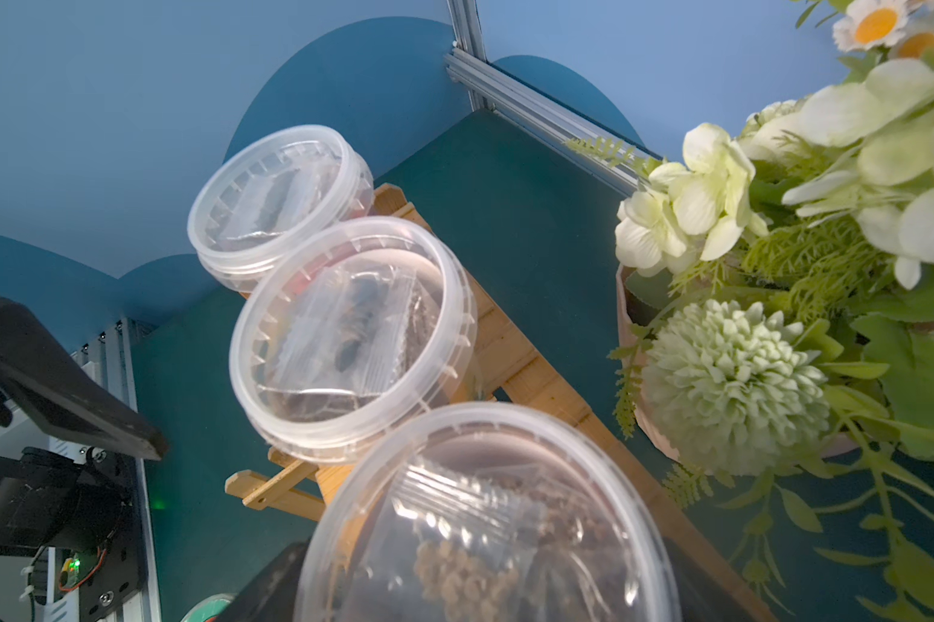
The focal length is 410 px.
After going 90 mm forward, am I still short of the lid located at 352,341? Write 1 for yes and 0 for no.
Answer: 0
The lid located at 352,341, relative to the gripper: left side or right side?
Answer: left
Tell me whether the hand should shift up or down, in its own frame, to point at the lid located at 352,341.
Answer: up
